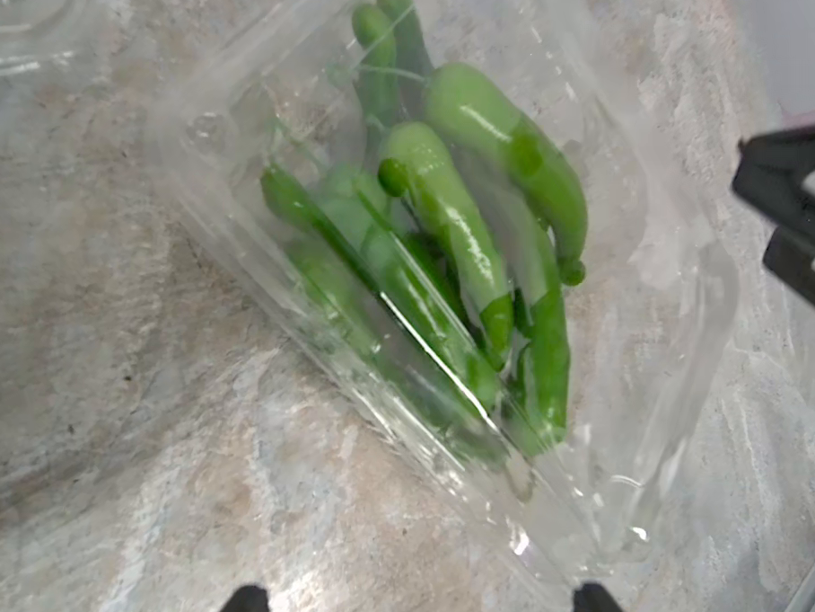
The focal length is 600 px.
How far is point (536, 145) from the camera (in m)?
0.190
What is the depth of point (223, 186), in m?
0.177
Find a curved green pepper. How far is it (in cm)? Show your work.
Position in the image: (468, 110)
Edge pixels: (437, 70), (584, 242)
Apparent size = sqrt((584 - 437)**2 + (242 - 70)**2) = 226 px
Real size ~ 7.4 cm
Depth = focal length * real size / apparent size = 600 * 7.4 / 226 = 19.6 cm
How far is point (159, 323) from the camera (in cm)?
16.5
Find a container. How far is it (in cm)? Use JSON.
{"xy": [666, 248], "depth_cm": 31.4}
